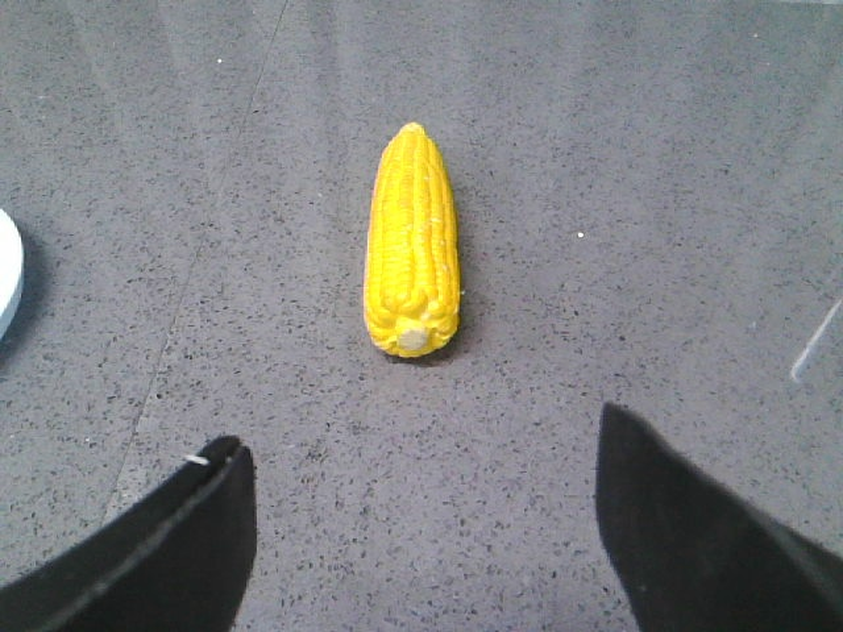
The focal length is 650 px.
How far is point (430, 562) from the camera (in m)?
0.262
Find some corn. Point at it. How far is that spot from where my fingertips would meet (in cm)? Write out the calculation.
Where the fingertips would meet: at (433, 478), depth ≈ 11.7 cm
Corn: at (411, 283), depth ≈ 29.8 cm
Ahead = object depth - fingertip depth = 29.8 - 11.7 = 18.1 cm
Right of the fingertips ≈ -0.6 cm
Down from the fingertips ≈ -4.0 cm
Total distance = √(ahead² + right² + down²) = √(18.1² + (-0.6)² + (-4.0)²) = 18.5 cm
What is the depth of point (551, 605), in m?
0.253
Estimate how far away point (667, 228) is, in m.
0.395
